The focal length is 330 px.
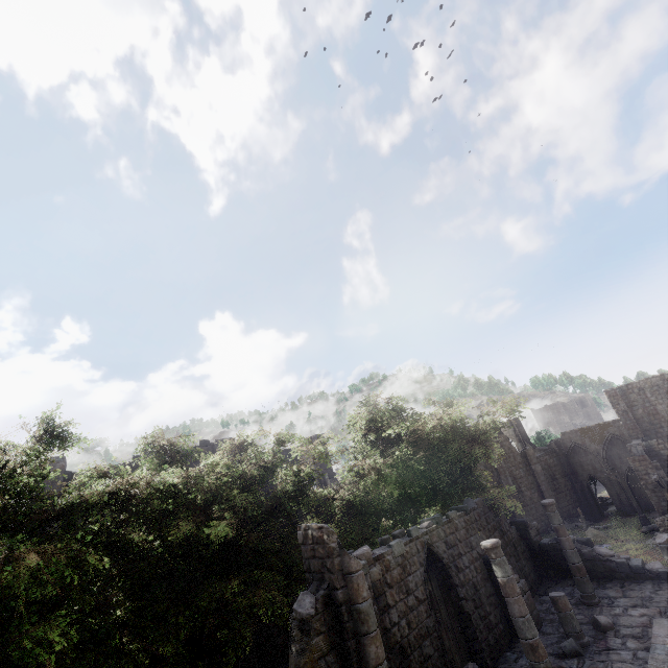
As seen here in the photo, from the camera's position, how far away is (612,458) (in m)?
39.7

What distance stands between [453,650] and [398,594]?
10.9 feet

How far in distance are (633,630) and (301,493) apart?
12.7 metres

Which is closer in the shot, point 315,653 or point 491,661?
point 315,653

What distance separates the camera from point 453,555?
13.1m

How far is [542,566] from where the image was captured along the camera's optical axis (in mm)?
17297

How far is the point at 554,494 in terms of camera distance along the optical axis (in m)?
39.9

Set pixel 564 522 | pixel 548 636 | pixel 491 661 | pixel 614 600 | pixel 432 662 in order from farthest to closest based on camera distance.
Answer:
pixel 564 522 > pixel 614 600 > pixel 548 636 > pixel 491 661 > pixel 432 662

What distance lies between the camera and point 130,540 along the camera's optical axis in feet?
33.6

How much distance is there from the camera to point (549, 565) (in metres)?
17.4

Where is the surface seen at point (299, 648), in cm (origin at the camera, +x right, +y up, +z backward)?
(-85, -767, -814)

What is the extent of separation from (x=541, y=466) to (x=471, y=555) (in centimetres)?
3442

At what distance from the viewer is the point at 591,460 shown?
134 feet

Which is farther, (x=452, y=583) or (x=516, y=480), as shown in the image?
(x=516, y=480)

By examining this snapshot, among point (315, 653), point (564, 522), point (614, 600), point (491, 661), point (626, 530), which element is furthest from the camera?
point (564, 522)

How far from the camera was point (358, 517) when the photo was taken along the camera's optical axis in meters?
19.0

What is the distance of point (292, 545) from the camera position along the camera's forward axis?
1577 cm

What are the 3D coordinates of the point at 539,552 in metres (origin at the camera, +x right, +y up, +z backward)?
(10.80, -11.52, -17.59)

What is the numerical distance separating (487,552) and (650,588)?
9843mm

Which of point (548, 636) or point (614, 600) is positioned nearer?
point (548, 636)

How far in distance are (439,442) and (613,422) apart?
3723 cm

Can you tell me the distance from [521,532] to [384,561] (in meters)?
11.9

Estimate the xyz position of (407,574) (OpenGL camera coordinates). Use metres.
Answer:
(2.44, -7.96, -11.05)
